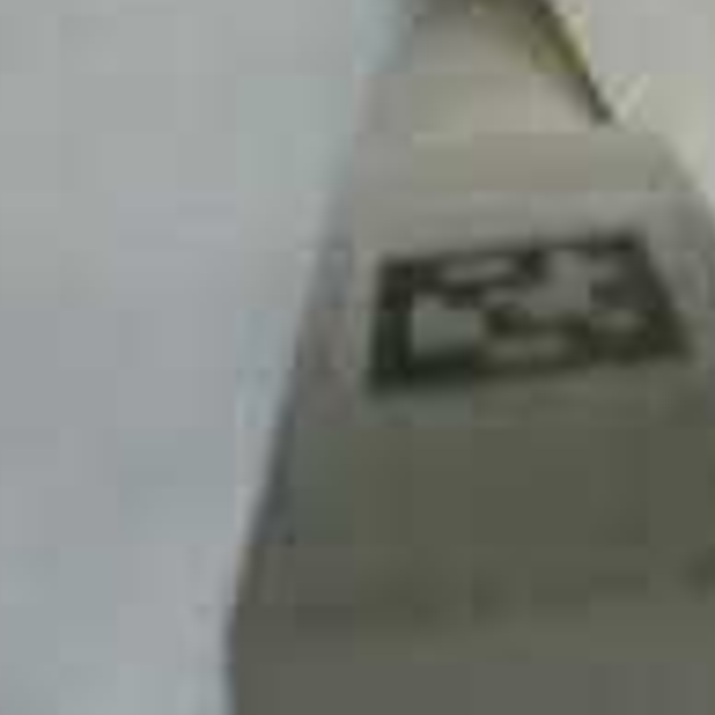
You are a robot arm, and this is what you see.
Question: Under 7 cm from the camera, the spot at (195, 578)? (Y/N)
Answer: N

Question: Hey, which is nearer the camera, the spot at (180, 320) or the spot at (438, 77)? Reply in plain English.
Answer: The spot at (438, 77), I think.

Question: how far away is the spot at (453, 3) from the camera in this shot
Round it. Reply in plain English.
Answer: It's about 14 cm away.

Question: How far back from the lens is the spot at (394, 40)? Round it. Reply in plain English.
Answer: Estimated at 14 cm.

